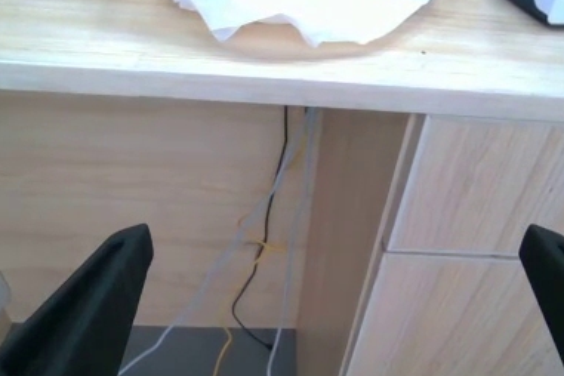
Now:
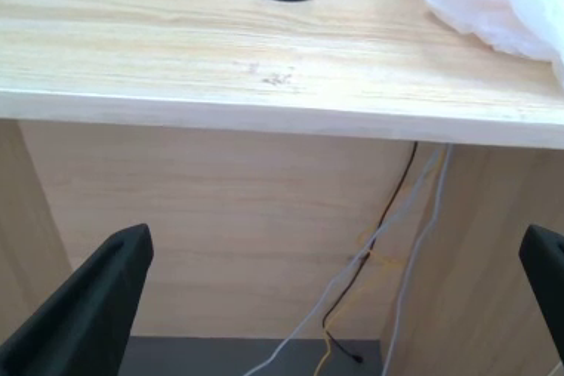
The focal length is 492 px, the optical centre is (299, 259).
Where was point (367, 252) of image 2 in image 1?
[264, 239]
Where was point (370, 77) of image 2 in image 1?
[25, 32]
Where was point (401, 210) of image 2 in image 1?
[285, 195]
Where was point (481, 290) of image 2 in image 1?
[325, 270]
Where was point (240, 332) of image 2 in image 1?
[153, 319]
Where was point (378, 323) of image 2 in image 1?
[288, 311]
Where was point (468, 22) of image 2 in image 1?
out of view
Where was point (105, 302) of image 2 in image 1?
on the gripper
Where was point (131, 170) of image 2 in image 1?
[7, 154]
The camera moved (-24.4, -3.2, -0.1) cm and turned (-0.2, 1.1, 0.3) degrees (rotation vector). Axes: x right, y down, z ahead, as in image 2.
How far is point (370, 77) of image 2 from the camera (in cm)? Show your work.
Match in image 1: (25, 32)
Lens distortion: small
Corrected for the turn = (25, 32) rotated by (0.2, -1.1, -0.3) degrees = (11, 29)
Disparity in x = 11 − 370 = -359 px
Pixels from centre = 11 − 299 = -288 px
Depth = (focal length × move right − pixels from centre × move ahead) ÷ disparity = (492 × (-24.4) − (-288) × (-0.1)) ÷ (-359) = (-12004.8 − 28.8) ÷ (-359) = -12033.6 ÷ (-359) = 33.5 cm
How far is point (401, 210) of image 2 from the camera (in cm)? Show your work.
Match in image 1: (285, 195)
Lens distortion: small
Corrected for the turn = (285, 195) rotated by (0.2, -1.1, -0.3) degrees = (275, 193)
Disparity in x = 275 − 401 = -126 px
Pixels from centre = 275 − 299 = -24 px
Depth = (focal length × move right − pixels from centre × move ahead) ÷ disparity = (492 × (-24.4) − (-24) × (-0.1)) ÷ (-126) = (-12004.8 − 2.4) ÷ (-126) = -12007.2 ÷ (-126) = 95.3 cm
